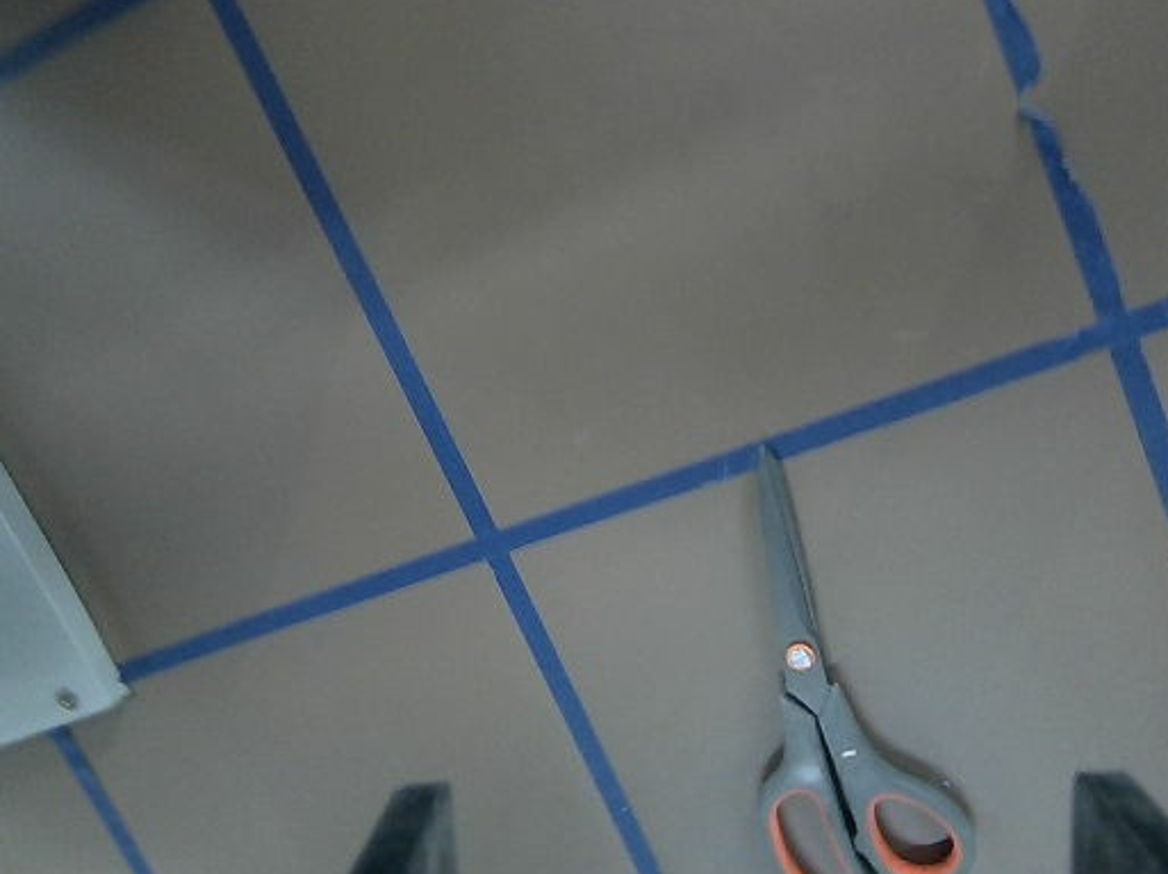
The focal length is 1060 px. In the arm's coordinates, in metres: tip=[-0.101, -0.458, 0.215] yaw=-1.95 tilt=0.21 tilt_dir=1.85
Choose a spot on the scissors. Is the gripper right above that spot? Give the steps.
Scissors: at (836, 754)
Going straight down, the gripper lands at: (822, 446)
Gap right in the image ~ 0.005 m
Gap up in the image ~ -0.118 m
Image right, in the arm's axes = (cos(yaw), sin(yaw)) = (cos(-1.95), sin(-1.95)) = (-0.370, -0.929)
Image up, in the arm's axes = (-sin(yaw), cos(yaw)) = (0.929, -0.370)
Move = gap right * image right + gap up * image up = 0.005 * (-0.370, -0.929) + (-0.118) * (0.929, -0.370) = (-0.111, 0.039) m
Target = tip + move = (-0.101, -0.458) + (-0.111, 0.039) = (-0.212, -0.419) m
Length of the move = sqrt((-0.111)**2 + 0.039**2) = 0.118 m
Lined up (within 0.02 m)? 0.118 >= 0.02, so no
